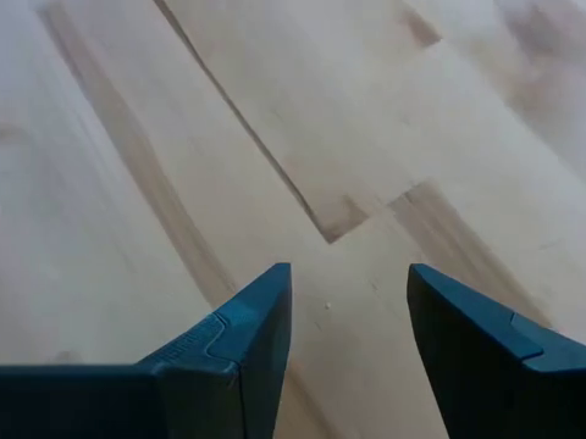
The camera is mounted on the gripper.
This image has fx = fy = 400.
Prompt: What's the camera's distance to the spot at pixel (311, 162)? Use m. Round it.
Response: approximately 0.15 metres

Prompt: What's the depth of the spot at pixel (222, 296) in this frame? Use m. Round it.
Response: approximately 0.13 metres

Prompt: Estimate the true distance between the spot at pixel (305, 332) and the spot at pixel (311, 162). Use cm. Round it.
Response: approximately 6 centimetres

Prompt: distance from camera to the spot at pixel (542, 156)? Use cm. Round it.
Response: approximately 14 centimetres

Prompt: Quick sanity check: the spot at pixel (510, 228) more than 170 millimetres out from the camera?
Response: no

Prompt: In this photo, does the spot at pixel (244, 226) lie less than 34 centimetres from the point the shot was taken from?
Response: yes

